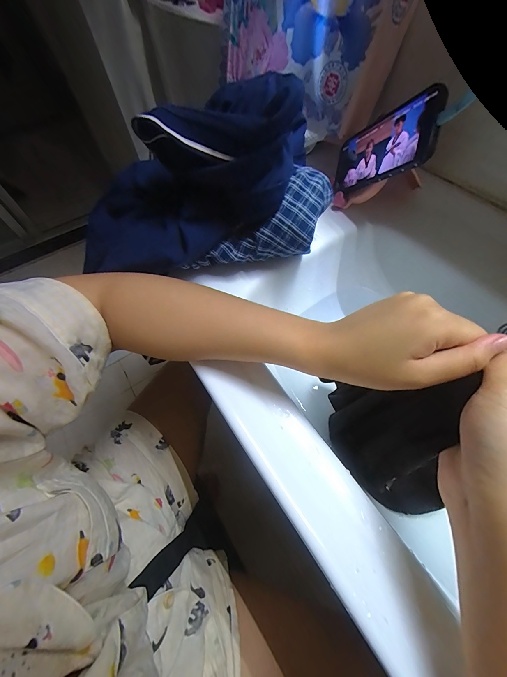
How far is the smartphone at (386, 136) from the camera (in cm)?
33.2
